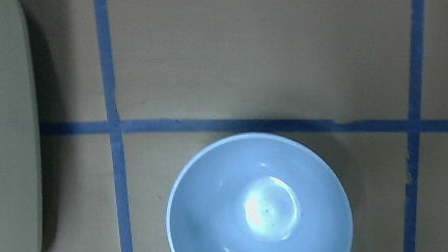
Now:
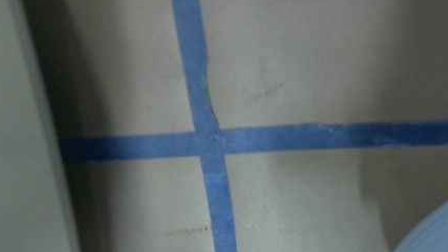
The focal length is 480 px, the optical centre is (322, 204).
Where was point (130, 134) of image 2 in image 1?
[75, 121]
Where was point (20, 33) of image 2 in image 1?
[28, 67]
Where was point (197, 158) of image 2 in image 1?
[108, 134]
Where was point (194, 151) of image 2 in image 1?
[106, 131]
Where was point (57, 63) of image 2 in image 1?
[43, 85]
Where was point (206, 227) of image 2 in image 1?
[110, 173]
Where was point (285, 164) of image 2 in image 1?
[152, 139]
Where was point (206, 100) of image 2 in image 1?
[114, 105]
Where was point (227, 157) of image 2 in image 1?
[123, 134]
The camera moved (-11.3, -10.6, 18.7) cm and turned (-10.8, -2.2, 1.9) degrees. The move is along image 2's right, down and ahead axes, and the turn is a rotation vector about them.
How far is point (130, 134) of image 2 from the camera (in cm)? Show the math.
In image 1: (75, 121)
Lens distortion: small
Without the rotation = (75, 121) rotated by (10.8, 2.2, -1.9) degrees = (82, 35)
Shift in y = 35 - 134 = -99 px
Pixels from centre = 35 - 204 = -169 px
Depth = (focal length × move down - pixels from centre × move ahead) / shift = (480 × (-10.6) - (-169) × 18.7) / (-99) = (-5088 - (-3160.3)) / (-99) = -1927.7 / (-99) = 19.5 cm
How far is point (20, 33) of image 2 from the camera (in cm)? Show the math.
In image 1: (28, 67)
Lens distortion: small
Without the rotation = (28, 67) rotated by (10.8, 2.2, -1.9) degrees = (26, -23)
Shift in y = -23 - 33 = -56 px
Pixels from centre = -23 - 204 = -227 px
Depth = (focal length × move down - pixels from centre × move ahead) / shift = (480 × (-10.6) - (-227) × 18.7) / (-56) = (-5088 - (-4244.9)) / (-56) = -843.1 / (-56) = 15.1 cm
